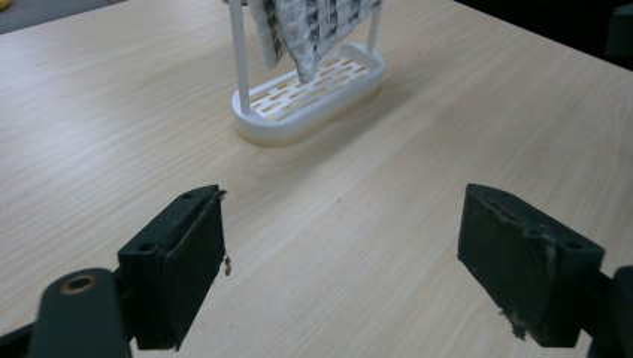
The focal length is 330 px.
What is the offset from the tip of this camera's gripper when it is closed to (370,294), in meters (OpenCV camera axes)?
(0.025, 0.065, 0.089)

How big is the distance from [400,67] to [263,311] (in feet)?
0.975

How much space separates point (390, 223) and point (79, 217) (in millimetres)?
217

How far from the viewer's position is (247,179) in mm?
252

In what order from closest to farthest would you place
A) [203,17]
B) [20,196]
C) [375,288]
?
[375,288], [20,196], [203,17]

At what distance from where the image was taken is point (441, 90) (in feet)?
1.128

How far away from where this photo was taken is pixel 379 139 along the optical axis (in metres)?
0.291

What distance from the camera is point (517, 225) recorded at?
0.061 metres

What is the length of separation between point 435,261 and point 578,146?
20.4 cm

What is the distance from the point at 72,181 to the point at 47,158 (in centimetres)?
3.6

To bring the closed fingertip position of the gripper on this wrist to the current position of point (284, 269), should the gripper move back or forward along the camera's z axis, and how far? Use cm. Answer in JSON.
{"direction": "forward", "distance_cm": 9.5}

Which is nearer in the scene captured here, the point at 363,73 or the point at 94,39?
the point at 363,73

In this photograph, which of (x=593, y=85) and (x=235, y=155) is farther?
(x=593, y=85)

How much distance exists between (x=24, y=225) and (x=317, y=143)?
21.5cm

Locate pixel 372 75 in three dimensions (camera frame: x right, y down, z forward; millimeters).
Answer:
(53, -99, 308)

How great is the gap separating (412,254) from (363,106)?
0.513 ft

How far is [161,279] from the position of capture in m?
0.065

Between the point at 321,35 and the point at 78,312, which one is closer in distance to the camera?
the point at 78,312

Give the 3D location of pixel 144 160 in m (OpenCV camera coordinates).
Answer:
(-0.137, -0.015, 0.256)

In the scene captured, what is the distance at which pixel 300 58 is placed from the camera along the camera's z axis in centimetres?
20.2

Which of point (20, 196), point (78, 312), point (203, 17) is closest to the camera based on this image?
point (78, 312)

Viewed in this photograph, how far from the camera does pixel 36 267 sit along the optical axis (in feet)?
0.646

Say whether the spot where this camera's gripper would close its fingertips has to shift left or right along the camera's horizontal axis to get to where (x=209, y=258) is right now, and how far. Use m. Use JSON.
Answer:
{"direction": "left", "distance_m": 0.038}

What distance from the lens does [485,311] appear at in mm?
201

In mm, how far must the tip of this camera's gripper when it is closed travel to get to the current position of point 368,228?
125

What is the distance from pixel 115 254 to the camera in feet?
0.676

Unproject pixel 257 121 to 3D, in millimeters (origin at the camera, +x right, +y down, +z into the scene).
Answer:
(-47, -46, 257)
